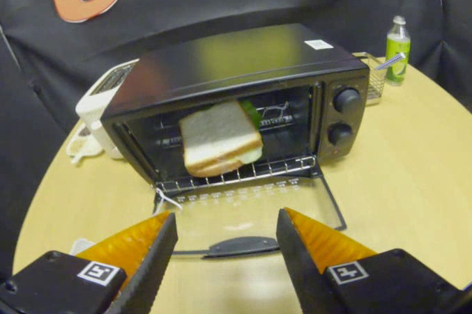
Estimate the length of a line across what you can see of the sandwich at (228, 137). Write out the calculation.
Physical size ~ 10.4 cm
Edges: (182, 143), (260, 134)
Size in pixels = sqrt((260 - 182)**2 + (143 - 134)**2) = 79 px
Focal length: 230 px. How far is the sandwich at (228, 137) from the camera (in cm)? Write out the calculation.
Distance = focal length * physical size / size in pixels = 230 * 10.4 / 79 = 30.3 cm
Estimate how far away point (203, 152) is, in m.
0.277
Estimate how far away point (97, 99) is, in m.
0.341
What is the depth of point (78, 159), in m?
0.464
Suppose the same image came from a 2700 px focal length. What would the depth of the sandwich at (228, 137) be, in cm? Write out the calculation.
Distance = focal length * physical size / size in pixels = 2700 * 10.4 / 79 = 355.4 cm
